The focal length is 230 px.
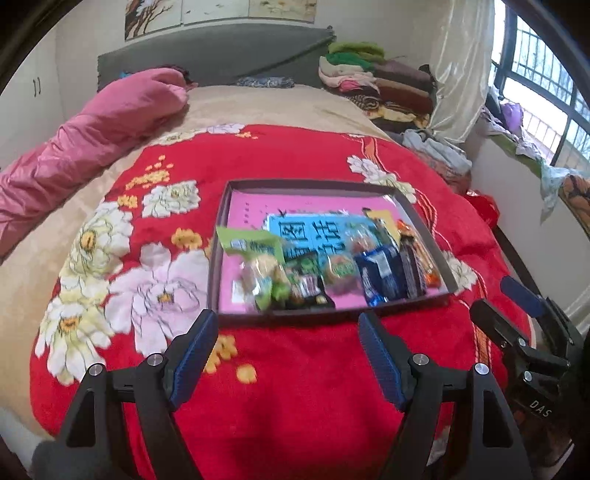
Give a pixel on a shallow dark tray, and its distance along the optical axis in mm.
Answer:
(421, 227), 319 mm

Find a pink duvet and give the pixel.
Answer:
(92,140)

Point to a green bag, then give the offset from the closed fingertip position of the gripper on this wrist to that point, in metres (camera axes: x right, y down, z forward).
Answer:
[254, 247], offset (-0.035, -0.040, 0.096)

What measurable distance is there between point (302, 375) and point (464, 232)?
15.24 inches

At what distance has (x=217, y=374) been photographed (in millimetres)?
182

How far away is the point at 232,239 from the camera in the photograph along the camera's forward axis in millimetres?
213

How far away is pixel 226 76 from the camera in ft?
4.667

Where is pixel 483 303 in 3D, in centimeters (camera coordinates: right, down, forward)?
(13.2, 3.5, 11.2)

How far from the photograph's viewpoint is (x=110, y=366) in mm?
164

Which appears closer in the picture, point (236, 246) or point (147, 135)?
point (236, 246)

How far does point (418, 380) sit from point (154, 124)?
92.2 cm

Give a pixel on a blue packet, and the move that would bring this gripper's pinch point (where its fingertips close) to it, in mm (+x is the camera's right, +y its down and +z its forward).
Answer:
(380, 277), offset (98, -8, 103)

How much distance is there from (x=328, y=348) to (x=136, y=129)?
790 mm

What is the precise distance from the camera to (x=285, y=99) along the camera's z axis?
1.004 meters

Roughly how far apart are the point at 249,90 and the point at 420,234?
145.1 centimetres

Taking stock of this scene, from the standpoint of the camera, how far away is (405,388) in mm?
62

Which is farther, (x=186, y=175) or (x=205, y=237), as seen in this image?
(x=186, y=175)

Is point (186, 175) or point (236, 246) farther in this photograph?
point (186, 175)

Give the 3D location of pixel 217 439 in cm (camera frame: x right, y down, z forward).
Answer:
(-6.5, 16.5, 14.3)

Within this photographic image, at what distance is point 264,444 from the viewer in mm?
146

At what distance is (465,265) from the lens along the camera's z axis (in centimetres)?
31.5
